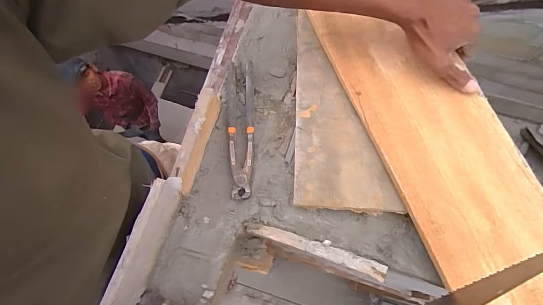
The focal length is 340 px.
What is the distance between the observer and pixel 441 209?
0.438m

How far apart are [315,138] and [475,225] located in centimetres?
23.2

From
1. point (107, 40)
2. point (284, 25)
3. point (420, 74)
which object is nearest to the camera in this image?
point (107, 40)

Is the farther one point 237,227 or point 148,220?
point 237,227

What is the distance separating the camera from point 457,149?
46.5cm

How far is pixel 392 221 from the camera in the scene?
0.485 meters

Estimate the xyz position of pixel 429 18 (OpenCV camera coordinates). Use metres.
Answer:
(0.204, -0.173, 0.441)

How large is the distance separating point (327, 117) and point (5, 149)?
0.378m

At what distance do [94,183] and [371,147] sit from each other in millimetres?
349

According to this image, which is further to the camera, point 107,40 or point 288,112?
point 288,112

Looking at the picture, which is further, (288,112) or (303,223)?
(288,112)

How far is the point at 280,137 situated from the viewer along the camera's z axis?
1.717 feet

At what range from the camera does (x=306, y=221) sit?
48.8cm

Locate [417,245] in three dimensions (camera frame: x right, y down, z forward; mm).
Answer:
(202, 130, 475)

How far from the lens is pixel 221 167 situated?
0.508 m

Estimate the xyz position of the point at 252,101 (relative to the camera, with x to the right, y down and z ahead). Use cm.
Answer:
(-2.9, -7.9, 53.2)

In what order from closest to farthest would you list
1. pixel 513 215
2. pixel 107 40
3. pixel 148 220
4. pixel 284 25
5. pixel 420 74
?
pixel 107 40, pixel 148 220, pixel 513 215, pixel 420 74, pixel 284 25

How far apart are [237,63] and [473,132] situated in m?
0.367

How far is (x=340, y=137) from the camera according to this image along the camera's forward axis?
489 millimetres

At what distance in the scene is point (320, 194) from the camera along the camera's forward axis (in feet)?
1.535

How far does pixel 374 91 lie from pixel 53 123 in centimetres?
39.7

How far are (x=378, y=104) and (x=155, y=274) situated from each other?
0.386m

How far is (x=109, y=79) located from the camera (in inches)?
96.94
